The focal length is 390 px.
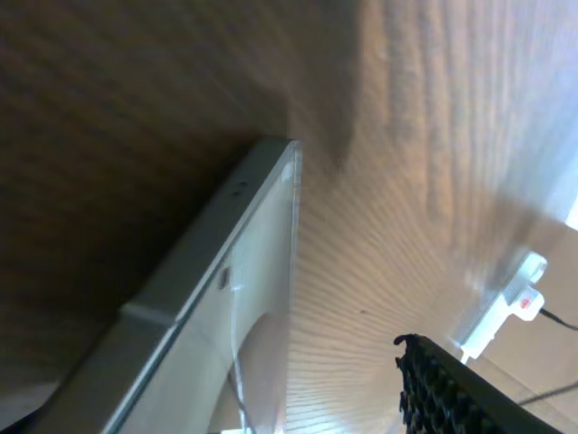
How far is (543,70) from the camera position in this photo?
0.683 feet

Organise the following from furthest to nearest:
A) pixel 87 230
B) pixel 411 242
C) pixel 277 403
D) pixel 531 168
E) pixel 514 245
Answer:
pixel 514 245 > pixel 531 168 > pixel 411 242 > pixel 277 403 > pixel 87 230

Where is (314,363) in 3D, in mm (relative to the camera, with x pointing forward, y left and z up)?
(185, -12, -69)

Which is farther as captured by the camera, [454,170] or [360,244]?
[454,170]

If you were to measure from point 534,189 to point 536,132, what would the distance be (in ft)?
0.459

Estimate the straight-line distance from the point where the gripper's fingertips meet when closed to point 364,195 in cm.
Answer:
6.3

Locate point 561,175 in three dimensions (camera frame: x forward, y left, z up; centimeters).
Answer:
(47.9, -33.7, 5.1)

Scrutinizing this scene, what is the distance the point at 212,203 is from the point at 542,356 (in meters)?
1.140

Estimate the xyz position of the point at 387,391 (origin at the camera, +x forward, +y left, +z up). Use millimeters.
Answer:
(364, -92, -163)

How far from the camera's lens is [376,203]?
14.4cm

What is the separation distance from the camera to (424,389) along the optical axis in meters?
0.084

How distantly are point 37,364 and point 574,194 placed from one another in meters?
0.930

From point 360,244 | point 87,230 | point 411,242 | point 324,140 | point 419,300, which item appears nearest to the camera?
point 87,230

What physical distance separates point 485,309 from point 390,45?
2.078ft

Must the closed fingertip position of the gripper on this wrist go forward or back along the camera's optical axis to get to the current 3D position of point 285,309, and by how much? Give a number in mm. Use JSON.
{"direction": "forward", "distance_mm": 40}

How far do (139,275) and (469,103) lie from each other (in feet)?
0.467

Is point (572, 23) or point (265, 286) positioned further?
point (572, 23)

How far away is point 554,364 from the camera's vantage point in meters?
0.936

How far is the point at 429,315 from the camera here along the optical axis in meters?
0.325

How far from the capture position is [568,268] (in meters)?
0.996

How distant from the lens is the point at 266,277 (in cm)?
10.3

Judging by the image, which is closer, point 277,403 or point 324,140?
point 324,140

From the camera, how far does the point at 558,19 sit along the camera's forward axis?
184 mm

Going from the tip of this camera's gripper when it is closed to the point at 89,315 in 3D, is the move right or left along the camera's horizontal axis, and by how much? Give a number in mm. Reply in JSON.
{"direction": "left", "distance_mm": 39}

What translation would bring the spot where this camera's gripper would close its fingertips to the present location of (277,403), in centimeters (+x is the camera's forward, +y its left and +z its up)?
(7.8, 0.4, -4.9)

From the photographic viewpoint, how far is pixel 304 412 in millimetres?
215

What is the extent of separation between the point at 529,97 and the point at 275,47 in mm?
194
